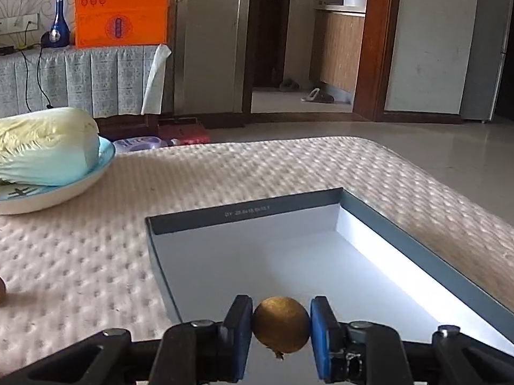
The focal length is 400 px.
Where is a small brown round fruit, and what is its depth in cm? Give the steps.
Pixel: (281, 322)
Edge pixels: (262, 343), (301, 305)
Size in the image = √((301 - 262)² + (343 - 305)²) = 54 px
Physical size ≈ 1.9 cm
Distance = focal length × physical size / size in the image = 400 × 1.9 / 54 = 14.1 cm
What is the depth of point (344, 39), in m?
3.007
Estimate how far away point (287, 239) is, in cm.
33.3
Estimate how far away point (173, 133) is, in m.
1.874
